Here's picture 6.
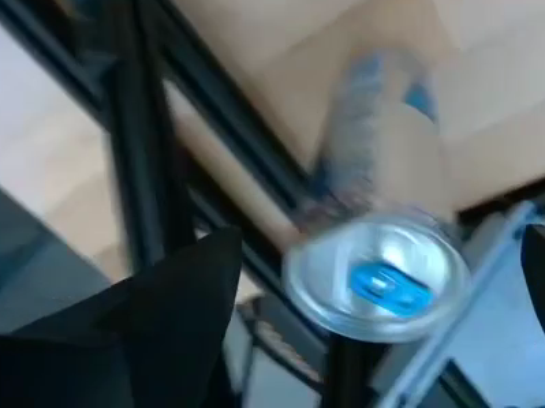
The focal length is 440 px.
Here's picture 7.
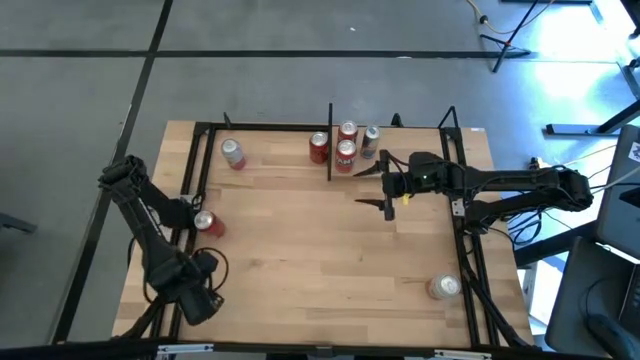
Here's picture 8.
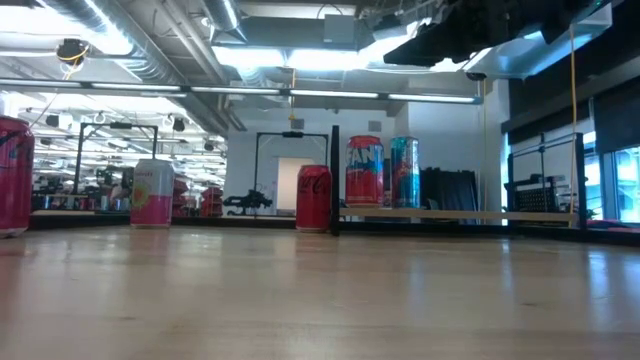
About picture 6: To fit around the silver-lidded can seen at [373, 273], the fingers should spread 5.0 centimetres.
